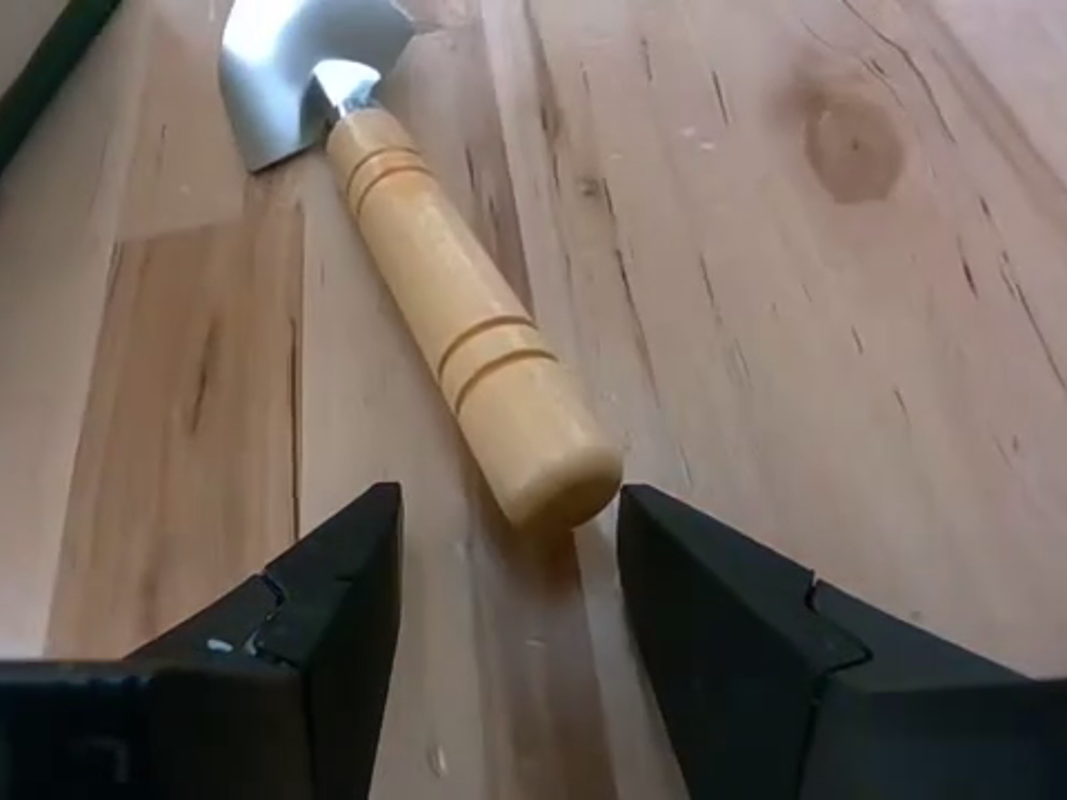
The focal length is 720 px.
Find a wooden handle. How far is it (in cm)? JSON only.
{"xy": [547, 458], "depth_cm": 9.8}
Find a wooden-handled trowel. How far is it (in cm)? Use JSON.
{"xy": [312, 52], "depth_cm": 16.4}
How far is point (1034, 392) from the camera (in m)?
0.11
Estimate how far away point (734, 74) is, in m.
0.15
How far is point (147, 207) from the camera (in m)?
0.16
